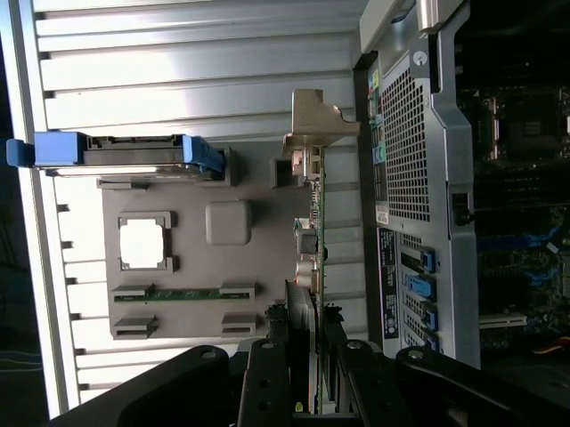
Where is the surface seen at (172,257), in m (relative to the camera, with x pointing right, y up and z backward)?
(-0.118, -0.042, -0.369)

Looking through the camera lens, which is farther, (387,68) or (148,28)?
(148,28)

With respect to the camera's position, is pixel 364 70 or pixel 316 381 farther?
pixel 364 70

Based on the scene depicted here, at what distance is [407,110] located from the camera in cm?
26.1

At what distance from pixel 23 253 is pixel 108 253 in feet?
3.624

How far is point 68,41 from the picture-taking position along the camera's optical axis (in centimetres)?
36.4

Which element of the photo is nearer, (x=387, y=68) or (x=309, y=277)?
(x=309, y=277)

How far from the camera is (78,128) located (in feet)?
1.216

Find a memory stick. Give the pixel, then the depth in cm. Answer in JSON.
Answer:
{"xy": [182, 292], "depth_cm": 36.5}

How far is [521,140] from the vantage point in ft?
1.165

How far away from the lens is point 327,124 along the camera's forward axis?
0.441 feet

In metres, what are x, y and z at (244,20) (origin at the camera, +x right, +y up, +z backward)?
(-0.041, 0.206, -0.363)

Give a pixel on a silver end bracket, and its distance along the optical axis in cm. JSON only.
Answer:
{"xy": [315, 121], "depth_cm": 13.5}

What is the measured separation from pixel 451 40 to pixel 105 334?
42.2 centimetres

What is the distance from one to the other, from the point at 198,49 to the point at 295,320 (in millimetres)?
327

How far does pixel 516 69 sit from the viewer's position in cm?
35.0

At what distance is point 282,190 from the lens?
1.216ft

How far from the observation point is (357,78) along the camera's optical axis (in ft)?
1.158

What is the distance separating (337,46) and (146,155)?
248 mm
